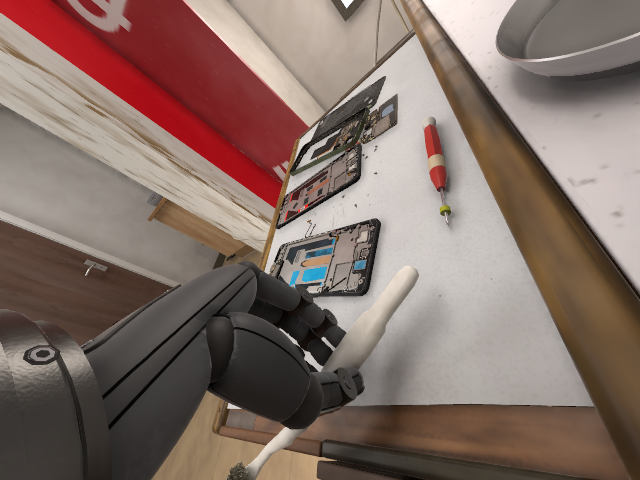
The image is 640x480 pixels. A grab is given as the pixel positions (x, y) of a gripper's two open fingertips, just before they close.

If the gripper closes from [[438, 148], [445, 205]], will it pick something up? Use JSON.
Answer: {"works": false, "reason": "too_narrow"}

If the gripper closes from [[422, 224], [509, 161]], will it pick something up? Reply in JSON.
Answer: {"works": false, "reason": "off_balance"}

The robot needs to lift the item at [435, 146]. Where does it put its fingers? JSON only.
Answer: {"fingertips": [[418, 170], [459, 149]]}

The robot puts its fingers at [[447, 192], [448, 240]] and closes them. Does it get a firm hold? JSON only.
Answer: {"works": false, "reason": "blocked"}

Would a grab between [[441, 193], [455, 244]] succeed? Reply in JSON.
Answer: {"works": false, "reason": "blocked"}

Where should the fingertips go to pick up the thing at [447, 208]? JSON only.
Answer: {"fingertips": [[424, 221], [474, 214]]}

